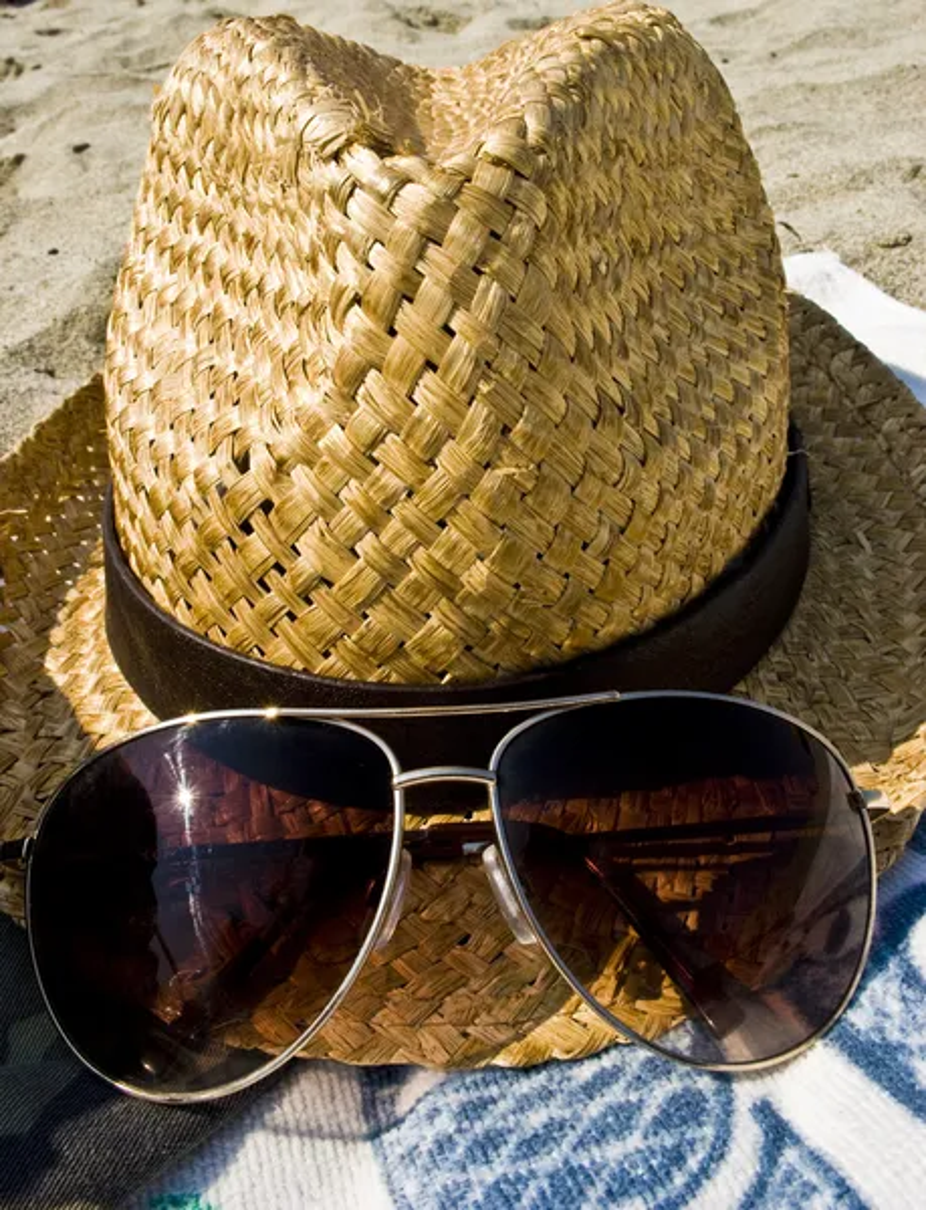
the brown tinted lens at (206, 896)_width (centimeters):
5.6
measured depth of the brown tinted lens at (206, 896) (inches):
10.8
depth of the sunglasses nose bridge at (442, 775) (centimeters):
26.8
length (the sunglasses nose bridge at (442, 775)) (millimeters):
16
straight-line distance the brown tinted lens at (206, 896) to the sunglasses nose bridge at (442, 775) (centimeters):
4.5
